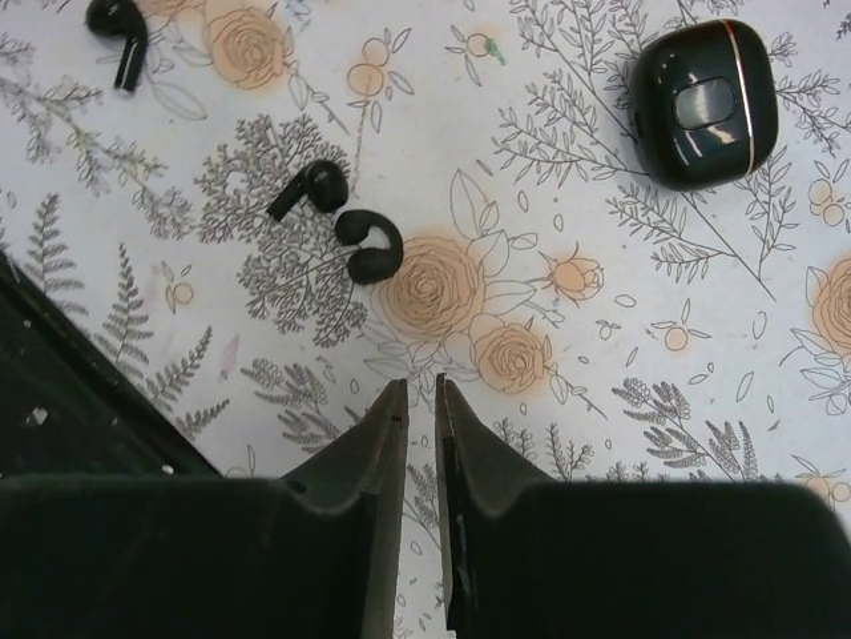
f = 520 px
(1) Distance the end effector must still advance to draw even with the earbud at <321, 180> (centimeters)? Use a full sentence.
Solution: Moving straight along its axis, the tool tip reaches the level of the earbud at <321, 180> after 7.1 cm.
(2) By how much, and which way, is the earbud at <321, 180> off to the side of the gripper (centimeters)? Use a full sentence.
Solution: The left/right gap between the gripper fingers and the earbud at <321, 180> measures 3.5 cm to the left.
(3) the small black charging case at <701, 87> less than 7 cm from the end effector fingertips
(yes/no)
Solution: no
